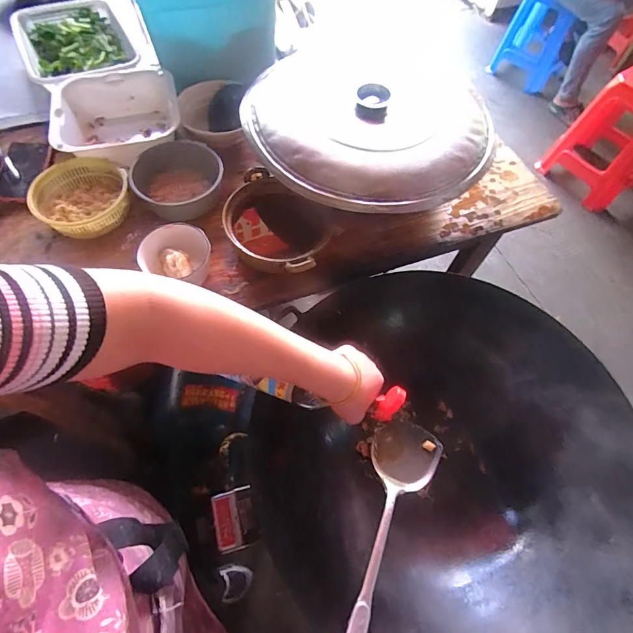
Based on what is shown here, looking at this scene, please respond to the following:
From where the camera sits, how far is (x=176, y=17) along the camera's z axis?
0.742 meters

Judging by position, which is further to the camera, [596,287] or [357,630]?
[596,287]

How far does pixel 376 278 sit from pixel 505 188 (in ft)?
1.152

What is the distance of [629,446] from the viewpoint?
0.495 metres

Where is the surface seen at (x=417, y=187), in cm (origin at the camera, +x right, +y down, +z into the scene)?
(15.4, -19.8, 57.9)

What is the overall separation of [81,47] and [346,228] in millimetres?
755

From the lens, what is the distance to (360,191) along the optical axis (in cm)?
57.2

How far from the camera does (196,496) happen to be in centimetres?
107.6

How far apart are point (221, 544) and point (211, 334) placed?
51.3 centimetres

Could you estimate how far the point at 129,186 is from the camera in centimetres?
64.5

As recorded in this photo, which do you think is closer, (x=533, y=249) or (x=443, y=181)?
(x=443, y=181)

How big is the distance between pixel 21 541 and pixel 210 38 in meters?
0.930

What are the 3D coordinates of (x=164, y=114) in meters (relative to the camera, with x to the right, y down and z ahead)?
(-0.324, -0.431, 0.805)

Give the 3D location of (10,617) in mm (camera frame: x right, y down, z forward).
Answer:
(-157, 154, 193)

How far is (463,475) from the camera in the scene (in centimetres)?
71.0

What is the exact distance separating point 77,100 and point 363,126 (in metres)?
0.984

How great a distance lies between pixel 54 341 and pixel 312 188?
0.445m

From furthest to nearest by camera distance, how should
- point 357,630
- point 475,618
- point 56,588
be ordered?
point 475,618
point 357,630
point 56,588

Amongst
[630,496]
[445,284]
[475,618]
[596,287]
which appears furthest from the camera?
[596,287]

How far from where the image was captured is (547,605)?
0.513 meters

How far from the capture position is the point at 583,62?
6.743 ft

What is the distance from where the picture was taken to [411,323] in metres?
0.705
